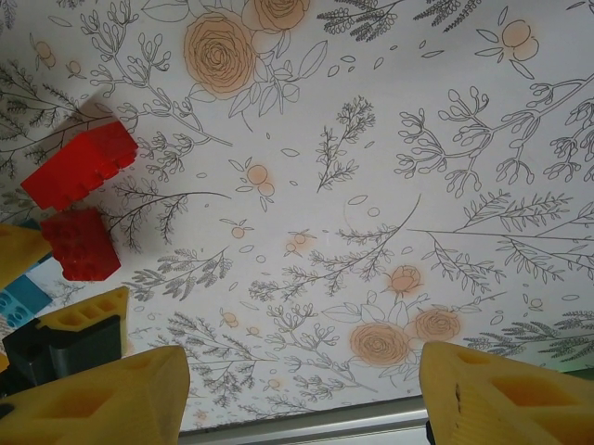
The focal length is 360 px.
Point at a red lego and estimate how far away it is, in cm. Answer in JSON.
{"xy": [102, 150], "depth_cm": 19.3}
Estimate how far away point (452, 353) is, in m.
0.081
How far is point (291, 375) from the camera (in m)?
0.278
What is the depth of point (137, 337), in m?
0.302
